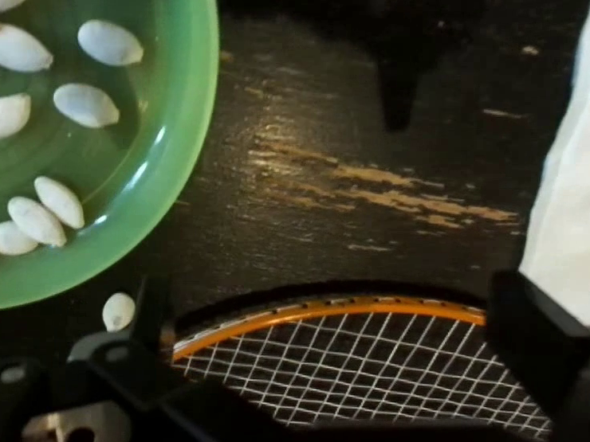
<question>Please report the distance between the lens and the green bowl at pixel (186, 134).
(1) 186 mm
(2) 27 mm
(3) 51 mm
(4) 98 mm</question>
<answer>(1)</answer>
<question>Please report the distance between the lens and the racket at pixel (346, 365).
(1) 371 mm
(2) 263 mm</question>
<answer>(2)</answer>
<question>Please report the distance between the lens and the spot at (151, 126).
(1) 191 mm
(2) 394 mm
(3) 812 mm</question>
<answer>(1)</answer>
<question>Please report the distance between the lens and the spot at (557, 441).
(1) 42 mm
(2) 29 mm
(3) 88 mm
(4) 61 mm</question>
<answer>(3)</answer>
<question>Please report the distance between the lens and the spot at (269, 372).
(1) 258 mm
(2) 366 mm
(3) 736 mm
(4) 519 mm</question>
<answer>(1)</answer>
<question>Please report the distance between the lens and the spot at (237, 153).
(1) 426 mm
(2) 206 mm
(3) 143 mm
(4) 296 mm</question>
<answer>(2)</answer>
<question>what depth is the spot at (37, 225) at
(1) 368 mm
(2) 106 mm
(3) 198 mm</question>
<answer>(3)</answer>
